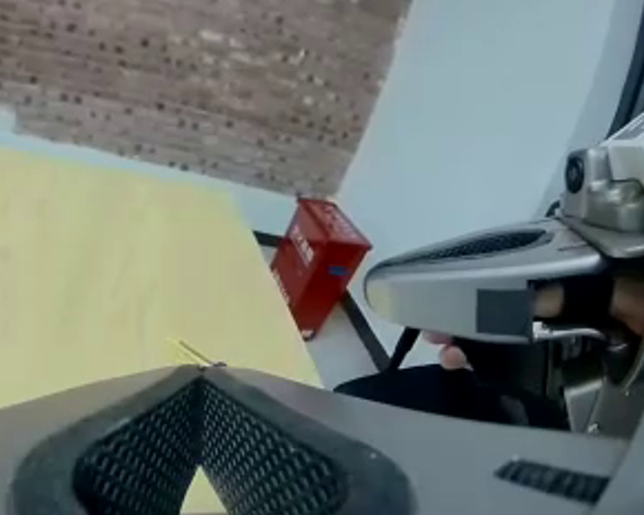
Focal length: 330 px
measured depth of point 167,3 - 113 cm
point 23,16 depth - 85 cm
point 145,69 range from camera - 127 cm
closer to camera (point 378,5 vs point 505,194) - point 505,194
